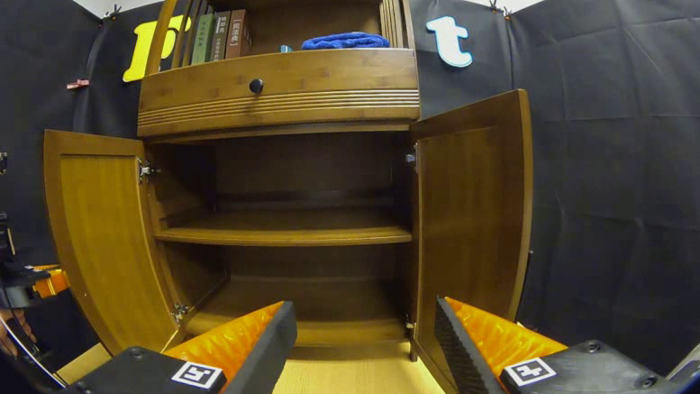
Prompt: Which is the closer of the two, the spot at pixel (332, 170) or the spot at pixel (239, 341)? Reply in plain English.
Response: The spot at pixel (239, 341) is in front.

Prompt: need distance the spot at pixel (279, 130) to the spot at pixel (297, 389)
Reply in plain English.
Response: It comes to 24.9 in.

Prompt: how far is the spot at pixel (332, 170) from the spot at pixel (188, 346) in real life
Reply in plain English.
Response: About 32.6 in.

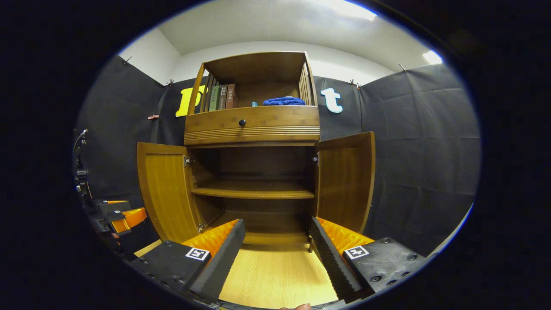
Prompt: Which is the closer of the two, the spot at pixel (163, 114) or the shelf located at (254, 191)? Reply in plain English.
Response: The shelf located at (254, 191) is in front.

Prompt: need distance the drawer located at (252, 120) to the folded cloth located at (284, 101)
Reply in plain English.
Response: It comes to 8.3 in.

Prompt: how far is the shoe cabinet located at (254, 172) from the spot at pixel (340, 80) in real life
Reply in plain English.
Response: About 53.4 in.

